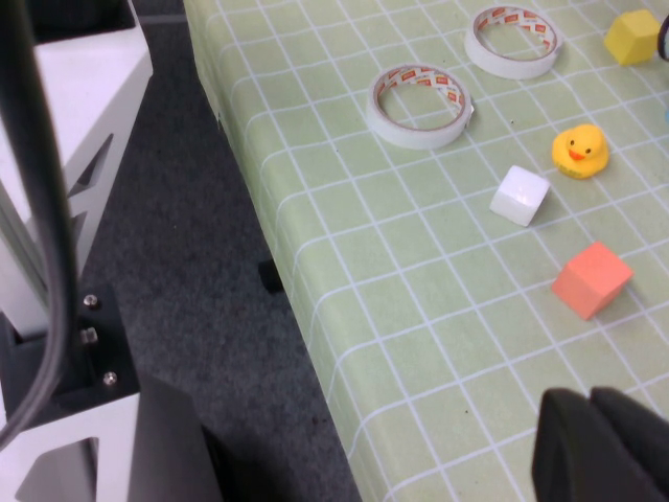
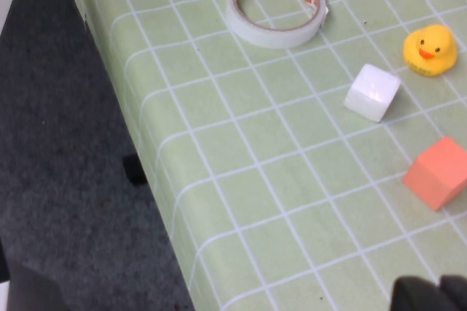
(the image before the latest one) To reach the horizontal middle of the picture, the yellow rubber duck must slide left.
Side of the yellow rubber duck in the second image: right.
